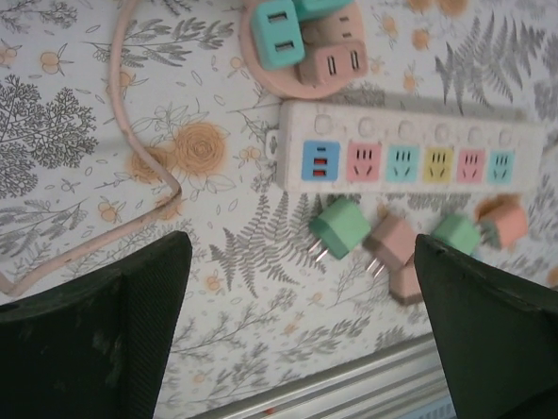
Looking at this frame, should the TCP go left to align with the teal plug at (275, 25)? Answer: yes
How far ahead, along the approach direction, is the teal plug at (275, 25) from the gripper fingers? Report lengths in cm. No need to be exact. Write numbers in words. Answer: fifteen centimetres
